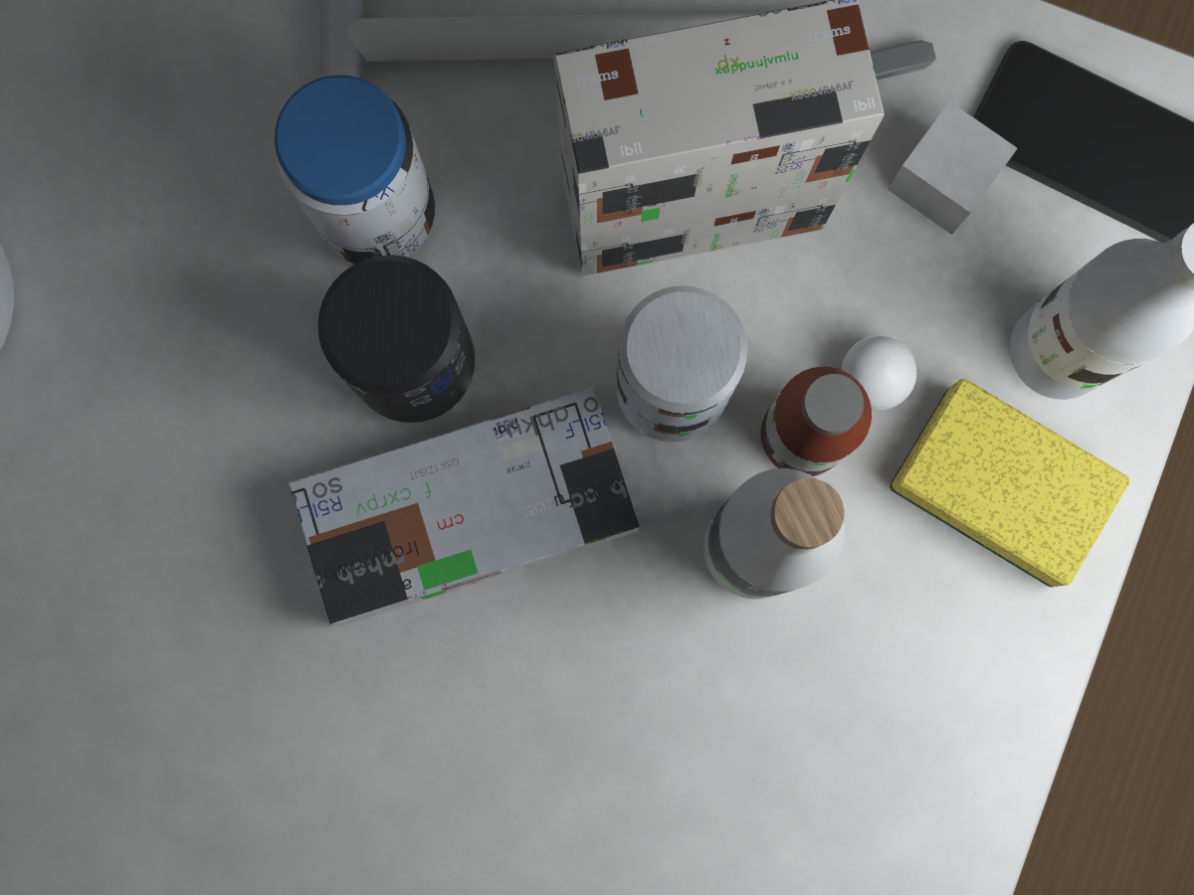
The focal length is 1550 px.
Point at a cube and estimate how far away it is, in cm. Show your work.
Pixel: (951, 168)
Edge pixels: (919, 212), (983, 125)
Span in the image = sqrt((983 - 919)^2 + (212 - 125)^2) = 108 px
Real span ≈ 6.2 cm
Depth = focal length * real span / span in the image = 1550 * 6.2 / 108 = 89.0 cm
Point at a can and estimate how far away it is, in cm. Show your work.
Pixel: (679, 362)
Edge pixels: (619, 334), (733, 391)
Span in the image = sqrt((733 - 619)^2 + (391 - 334)^2) = 127 px
Real span ≈ 6.5 cm
Depth = focal length * real span / span in the image = 1550 * 6.5 / 127 = 79.3 cm
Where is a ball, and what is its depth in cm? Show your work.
Pixel: (882, 370)
Edge pixels: (860, 341), (905, 398)
Span in the image = sqrt((905 - 860)^2 + (398 - 341)^2) = 73 px
Real span ≈ 4.1 cm
Depth = focal length * real span / span in the image = 1550 * 4.1 / 73 = 87.1 cm
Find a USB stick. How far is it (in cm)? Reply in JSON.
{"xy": [902, 59], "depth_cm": 92.7}
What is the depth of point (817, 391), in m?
0.792
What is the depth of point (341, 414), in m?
0.909
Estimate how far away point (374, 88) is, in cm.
79.2
